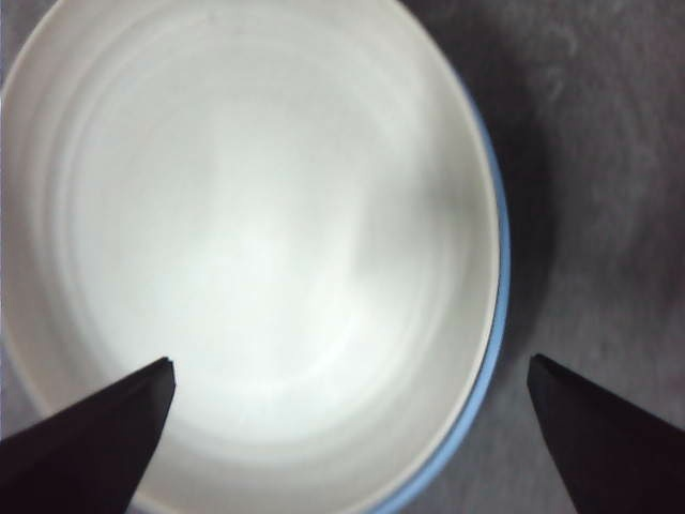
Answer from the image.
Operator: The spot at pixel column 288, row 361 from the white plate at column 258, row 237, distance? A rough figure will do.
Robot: Around 0.05 meters
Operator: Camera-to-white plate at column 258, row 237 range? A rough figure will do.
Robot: Around 0.19 meters
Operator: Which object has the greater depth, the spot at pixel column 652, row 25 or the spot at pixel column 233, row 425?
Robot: The spot at pixel column 233, row 425
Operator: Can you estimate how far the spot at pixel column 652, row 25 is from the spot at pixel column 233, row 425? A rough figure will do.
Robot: Around 0.20 meters
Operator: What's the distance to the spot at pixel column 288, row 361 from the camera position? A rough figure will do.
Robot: Around 0.19 meters
